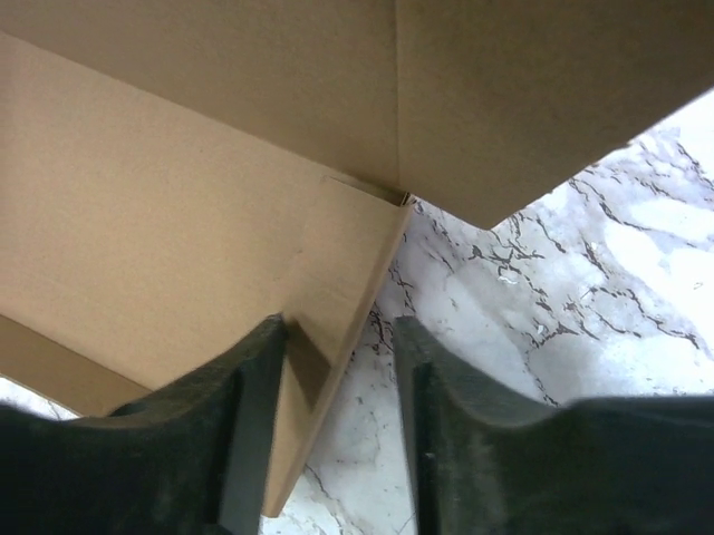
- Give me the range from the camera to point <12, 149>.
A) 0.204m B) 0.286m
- A)
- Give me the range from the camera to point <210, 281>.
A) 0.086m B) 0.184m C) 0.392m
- B)
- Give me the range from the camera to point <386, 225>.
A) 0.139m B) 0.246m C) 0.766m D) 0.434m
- A)
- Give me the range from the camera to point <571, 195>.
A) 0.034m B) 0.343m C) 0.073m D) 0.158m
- D)
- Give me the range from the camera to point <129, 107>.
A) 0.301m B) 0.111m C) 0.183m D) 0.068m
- C)
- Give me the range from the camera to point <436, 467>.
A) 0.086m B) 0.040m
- A)
